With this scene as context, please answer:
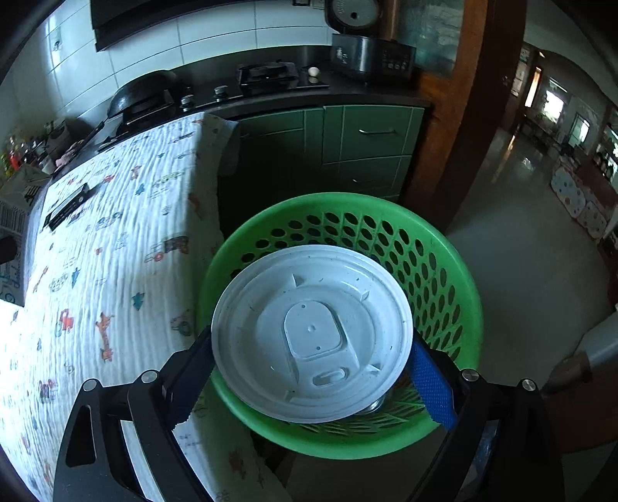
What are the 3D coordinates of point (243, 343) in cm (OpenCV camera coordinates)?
(-3.1, 3.9, 10.8)

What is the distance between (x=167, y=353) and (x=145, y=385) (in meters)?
0.110

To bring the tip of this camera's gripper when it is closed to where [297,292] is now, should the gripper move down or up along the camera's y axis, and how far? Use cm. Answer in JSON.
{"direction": "up", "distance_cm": 2.1}

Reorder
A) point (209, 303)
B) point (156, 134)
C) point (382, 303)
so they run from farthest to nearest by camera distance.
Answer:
point (156, 134) > point (209, 303) > point (382, 303)

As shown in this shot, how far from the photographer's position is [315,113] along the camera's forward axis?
0.583m

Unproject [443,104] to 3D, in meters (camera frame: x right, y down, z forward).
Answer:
(0.476, -0.557, 0.595)

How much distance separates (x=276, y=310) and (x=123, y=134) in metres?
0.770

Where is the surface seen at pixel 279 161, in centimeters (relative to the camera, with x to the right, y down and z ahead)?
(-8.9, -31.3, 68.1)

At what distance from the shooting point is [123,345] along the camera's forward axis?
0.497 ft

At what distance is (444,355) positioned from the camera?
0.081 meters

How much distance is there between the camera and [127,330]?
159 millimetres

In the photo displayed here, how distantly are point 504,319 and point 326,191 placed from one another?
1.176m

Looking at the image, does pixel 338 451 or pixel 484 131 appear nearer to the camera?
pixel 338 451

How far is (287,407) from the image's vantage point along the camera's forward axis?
0.090 meters

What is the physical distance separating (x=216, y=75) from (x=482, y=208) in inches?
75.93

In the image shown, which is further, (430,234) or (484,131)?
(484,131)

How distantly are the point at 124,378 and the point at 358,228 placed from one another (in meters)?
0.301

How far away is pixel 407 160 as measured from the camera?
0.830 meters

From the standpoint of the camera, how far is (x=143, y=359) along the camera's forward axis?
0.482 feet

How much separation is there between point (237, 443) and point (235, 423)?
19 mm

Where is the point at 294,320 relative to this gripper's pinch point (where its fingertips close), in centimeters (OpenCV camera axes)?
(-0.8, -0.8, -1.4)

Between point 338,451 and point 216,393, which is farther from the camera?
point 216,393

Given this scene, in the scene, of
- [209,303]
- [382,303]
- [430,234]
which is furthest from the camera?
[430,234]

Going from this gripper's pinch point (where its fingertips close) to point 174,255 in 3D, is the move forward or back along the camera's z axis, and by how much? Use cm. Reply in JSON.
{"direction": "forward", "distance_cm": 7.6}

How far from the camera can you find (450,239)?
1255mm

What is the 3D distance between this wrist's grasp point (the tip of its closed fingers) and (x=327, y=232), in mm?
190

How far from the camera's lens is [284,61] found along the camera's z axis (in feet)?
2.544
